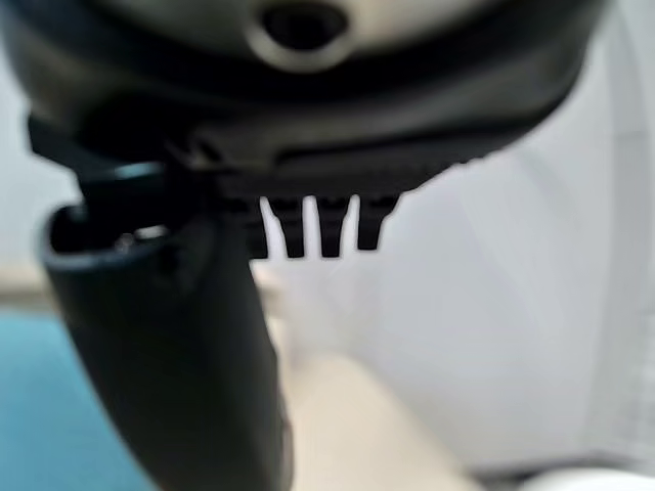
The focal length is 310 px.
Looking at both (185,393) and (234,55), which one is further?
(185,393)

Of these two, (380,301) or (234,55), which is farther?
(380,301)

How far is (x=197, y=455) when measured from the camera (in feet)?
0.293

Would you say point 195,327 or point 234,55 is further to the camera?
point 195,327

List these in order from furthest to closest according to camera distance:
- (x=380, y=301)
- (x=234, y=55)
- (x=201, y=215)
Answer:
(x=380, y=301) > (x=201, y=215) > (x=234, y=55)

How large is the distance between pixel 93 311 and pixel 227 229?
0.110ft

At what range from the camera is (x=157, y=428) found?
8.5 centimetres

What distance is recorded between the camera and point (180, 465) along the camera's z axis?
9.0cm

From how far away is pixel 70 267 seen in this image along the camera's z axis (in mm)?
61

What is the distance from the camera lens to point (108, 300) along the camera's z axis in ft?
0.220

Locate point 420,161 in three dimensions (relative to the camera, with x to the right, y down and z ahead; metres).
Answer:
(0.019, -0.020, 0.064)

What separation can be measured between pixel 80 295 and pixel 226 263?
30 millimetres

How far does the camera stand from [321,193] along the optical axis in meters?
0.078

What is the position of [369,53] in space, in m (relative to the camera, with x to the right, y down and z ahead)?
(0.007, -0.032, 0.049)

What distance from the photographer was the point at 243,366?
0.086 m

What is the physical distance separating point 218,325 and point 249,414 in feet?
0.100

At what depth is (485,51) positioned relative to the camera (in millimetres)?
43

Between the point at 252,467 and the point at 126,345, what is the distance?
5.4 cm

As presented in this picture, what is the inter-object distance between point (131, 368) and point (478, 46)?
0.315ft

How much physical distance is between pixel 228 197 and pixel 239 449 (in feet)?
0.240

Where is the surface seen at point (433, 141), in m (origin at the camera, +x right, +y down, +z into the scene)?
(0.020, -0.021, 0.057)

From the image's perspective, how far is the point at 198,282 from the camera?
7.2cm

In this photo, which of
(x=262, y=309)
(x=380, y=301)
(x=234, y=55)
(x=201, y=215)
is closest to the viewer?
(x=234, y=55)
